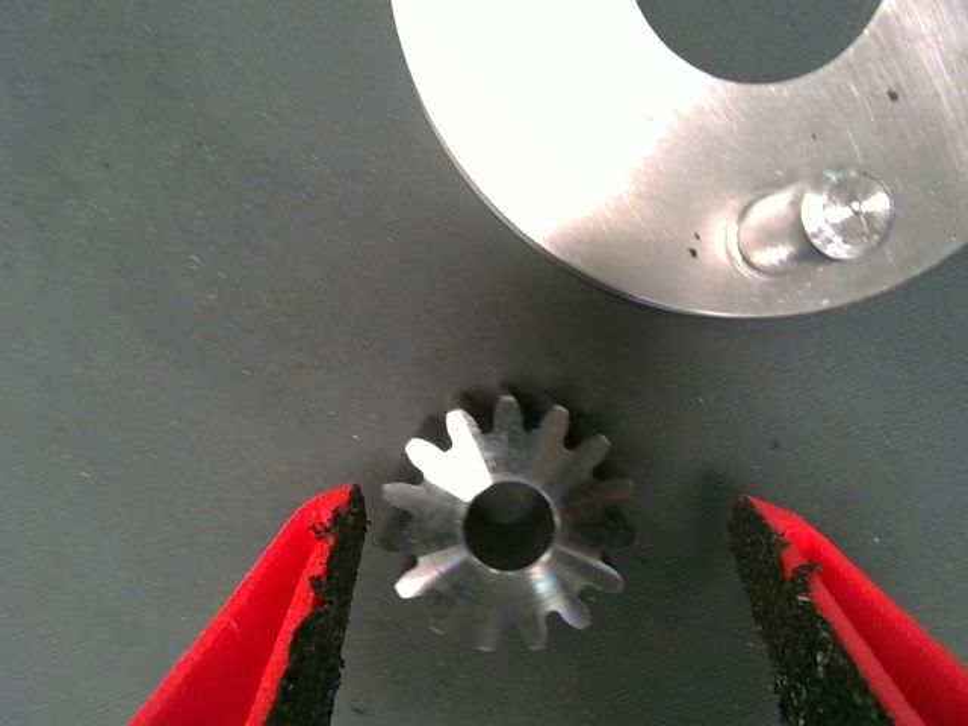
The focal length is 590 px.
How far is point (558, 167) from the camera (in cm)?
11.0
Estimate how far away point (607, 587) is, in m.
0.106
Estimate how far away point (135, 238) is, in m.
0.113
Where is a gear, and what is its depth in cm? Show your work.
Position in the image: (505, 507)
Opposite edges: (488, 650), (519, 407)
Size in the image = sqrt((519 - 488)^2 + (650 - 407)^2) = 245 px
Actual size: about 4.6 cm
Distance from the camera = focal length * actual size / size in the image = 590 * 4.6 / 245 = 11.1 cm
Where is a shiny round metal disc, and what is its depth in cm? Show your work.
Position in the image: (626, 159)
Opposite edges: (680, 58), (680, 309)
Size in the image = 309 - 58 = 251 px
Actual size: about 4.7 cm
Distance from the camera = focal length * actual size / size in the image = 590 * 4.7 / 251 = 11.0 cm
